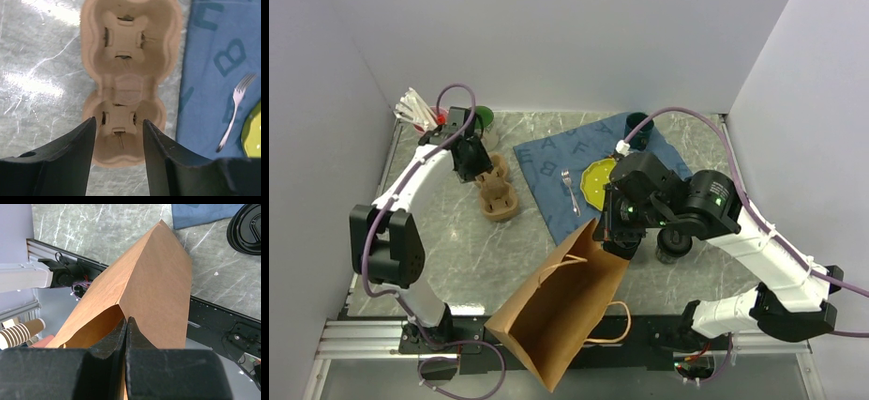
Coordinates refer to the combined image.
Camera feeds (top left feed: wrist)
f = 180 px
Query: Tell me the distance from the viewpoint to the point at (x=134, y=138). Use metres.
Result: Estimated at 0.26m.
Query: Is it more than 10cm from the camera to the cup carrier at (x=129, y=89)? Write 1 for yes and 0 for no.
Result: 1
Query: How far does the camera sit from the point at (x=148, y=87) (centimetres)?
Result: About 21cm.
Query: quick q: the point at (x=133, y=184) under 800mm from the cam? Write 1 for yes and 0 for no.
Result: 1
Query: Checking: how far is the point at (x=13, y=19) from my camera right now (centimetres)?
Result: Approximately 21cm.
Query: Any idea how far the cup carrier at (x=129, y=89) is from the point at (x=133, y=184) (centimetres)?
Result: Somewhere around 23cm.
